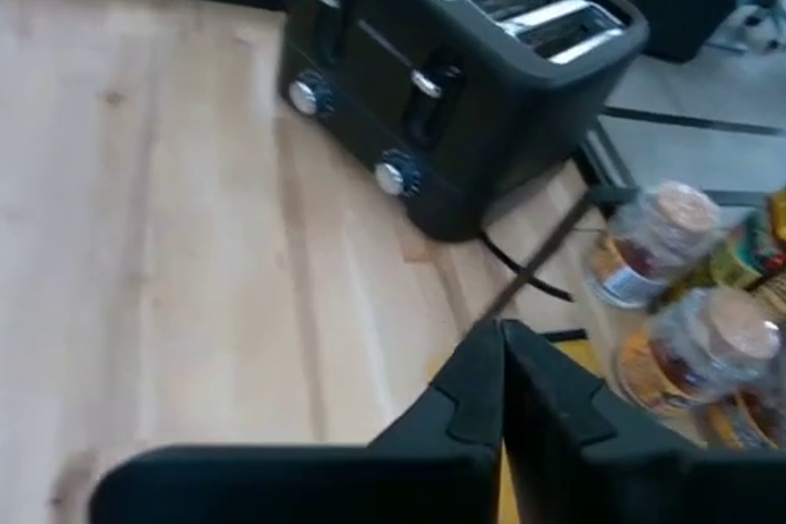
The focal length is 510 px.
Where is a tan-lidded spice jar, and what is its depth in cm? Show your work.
Pixel: (704, 345)
Edges: (667, 309), (723, 394)
Size in pixels = sqrt((723 - 667)**2 + (394 - 309)**2) = 102 px
True size ~ 3.9 cm
Distance from the camera = focal length * true size / size in pixels = 510 * 3.9 / 102 = 19.5 cm
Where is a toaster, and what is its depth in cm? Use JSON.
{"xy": [451, 68], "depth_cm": 33.9}
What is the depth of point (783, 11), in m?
3.175
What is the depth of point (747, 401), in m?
0.212
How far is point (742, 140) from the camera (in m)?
2.404
